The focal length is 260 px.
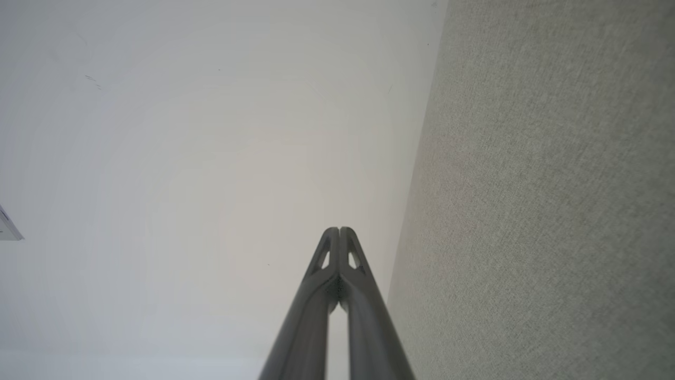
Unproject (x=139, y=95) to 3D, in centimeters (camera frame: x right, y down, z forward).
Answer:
(-35.0, -16.5, 45.3)

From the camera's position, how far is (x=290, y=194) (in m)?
0.57

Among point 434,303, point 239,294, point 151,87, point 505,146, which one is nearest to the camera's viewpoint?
point 505,146

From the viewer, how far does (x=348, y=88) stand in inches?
19.47

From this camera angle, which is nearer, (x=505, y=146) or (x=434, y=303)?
(x=505, y=146)

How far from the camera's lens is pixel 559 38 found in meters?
0.14

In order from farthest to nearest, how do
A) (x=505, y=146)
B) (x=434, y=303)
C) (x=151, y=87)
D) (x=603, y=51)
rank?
(x=151, y=87) > (x=434, y=303) > (x=505, y=146) > (x=603, y=51)

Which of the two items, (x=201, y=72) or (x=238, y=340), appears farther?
(x=238, y=340)

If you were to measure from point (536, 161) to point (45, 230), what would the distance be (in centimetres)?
84.3

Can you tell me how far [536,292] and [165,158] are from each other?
0.58 m

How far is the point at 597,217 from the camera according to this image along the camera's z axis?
12.3cm

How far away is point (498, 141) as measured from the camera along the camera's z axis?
19.5cm

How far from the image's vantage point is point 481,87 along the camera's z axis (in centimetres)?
21.9

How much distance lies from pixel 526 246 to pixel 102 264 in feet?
2.59

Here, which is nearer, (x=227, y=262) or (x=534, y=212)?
(x=534, y=212)

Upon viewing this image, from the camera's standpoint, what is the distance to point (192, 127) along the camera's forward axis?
49.1 centimetres

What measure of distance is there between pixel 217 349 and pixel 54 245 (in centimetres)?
47.2

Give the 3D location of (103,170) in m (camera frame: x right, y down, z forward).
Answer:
(-0.452, -0.035, 0.492)

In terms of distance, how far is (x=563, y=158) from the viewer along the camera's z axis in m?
0.14

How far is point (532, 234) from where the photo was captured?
16.2cm

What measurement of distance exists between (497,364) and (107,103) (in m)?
0.65

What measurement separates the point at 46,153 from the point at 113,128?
0.14 metres

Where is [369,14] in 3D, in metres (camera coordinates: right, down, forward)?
(0.058, -0.306, 0.453)
